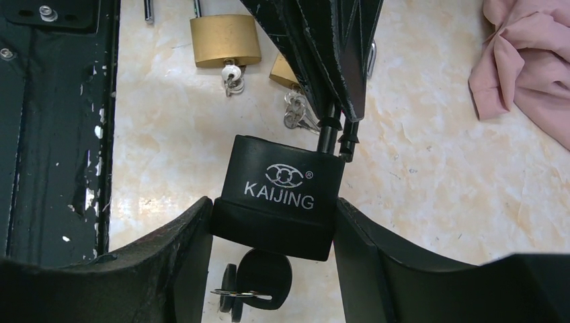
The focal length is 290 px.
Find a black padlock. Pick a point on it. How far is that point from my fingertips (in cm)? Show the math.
Where the fingertips would meet: pixel (277, 203), depth: about 14.9 cm
Black padlock: pixel (275, 203), depth: about 12.7 cm
Ahead = object depth - fingertip depth = 12.7 - 14.9 = -2.2 cm
Right of the fingertips: about 0.0 cm
Down from the fingertips: about -0.3 cm
Total distance = sqrt(ahead^2 + right^2 + down^2) = sqrt((-2.2)^2 + 0.0^2 + (-0.3)^2) = 2.2 cm
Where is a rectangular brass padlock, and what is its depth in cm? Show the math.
Position in the image: (224, 33)
Opposite edges: (193, 44), (256, 36)
Span in pixels = sqrt((256 - 193)^2 + (44 - 36)^2) = 64 px
True span: about 6.4 cm
Depth = focal length * true span / span in pixels = 290 * 6.4 / 64 = 29.0 cm
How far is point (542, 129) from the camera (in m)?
0.387
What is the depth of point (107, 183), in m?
0.257
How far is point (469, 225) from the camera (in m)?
0.333
